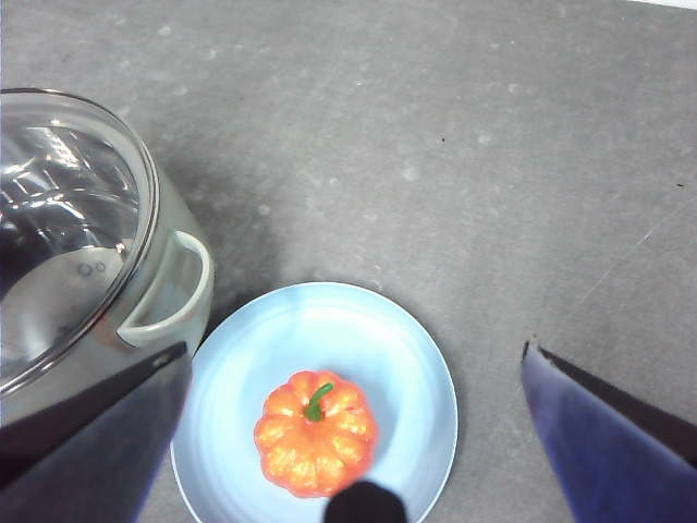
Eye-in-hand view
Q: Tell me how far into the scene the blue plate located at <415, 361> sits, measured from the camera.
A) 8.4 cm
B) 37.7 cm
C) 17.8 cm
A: B) 37.7 cm
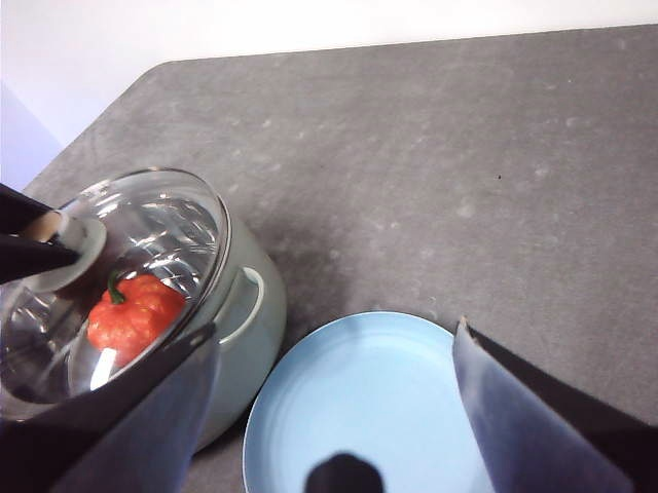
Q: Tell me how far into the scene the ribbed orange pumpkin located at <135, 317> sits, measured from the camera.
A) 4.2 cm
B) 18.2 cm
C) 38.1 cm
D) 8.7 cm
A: C) 38.1 cm
